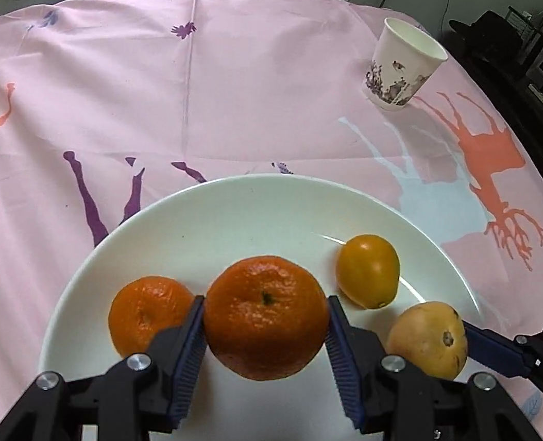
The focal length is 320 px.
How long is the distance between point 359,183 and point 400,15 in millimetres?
447

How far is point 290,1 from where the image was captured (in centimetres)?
39.4

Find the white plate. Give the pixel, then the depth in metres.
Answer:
(214, 215), 0.178 metres

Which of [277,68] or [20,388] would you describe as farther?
[277,68]

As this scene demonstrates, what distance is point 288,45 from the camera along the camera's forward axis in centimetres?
32.9

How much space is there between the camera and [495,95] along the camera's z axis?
776 millimetres

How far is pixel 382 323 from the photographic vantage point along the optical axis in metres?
0.180

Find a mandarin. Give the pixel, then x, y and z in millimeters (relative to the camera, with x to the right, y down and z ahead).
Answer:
[266,318], at (-2, 32, 100)

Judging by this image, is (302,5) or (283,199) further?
(302,5)

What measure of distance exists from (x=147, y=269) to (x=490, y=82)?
3.694 feet

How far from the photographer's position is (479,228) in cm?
24.1

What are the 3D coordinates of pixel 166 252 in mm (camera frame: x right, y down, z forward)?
(-57, 17, 165)

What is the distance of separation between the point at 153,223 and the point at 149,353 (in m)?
0.090

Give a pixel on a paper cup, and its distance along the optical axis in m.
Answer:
(404, 68), 0.258 m

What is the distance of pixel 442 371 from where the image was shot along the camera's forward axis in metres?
0.115

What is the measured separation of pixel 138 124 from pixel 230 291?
18.9 cm

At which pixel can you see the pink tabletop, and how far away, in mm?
(265, 65), 301 mm

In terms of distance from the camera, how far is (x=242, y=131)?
0.250m

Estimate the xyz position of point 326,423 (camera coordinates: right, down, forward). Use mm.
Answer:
(31, 113, 148)

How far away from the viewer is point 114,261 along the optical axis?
14.6 centimetres

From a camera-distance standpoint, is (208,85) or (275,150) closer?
(275,150)
